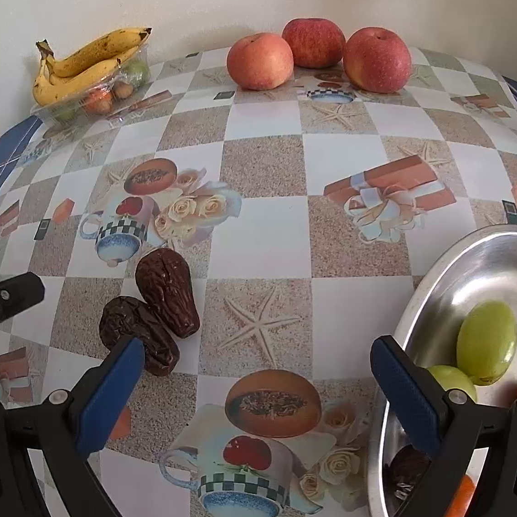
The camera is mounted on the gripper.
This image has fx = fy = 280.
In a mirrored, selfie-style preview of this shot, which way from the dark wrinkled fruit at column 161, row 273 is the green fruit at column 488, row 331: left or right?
left

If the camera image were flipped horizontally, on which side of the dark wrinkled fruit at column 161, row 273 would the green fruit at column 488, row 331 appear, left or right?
left

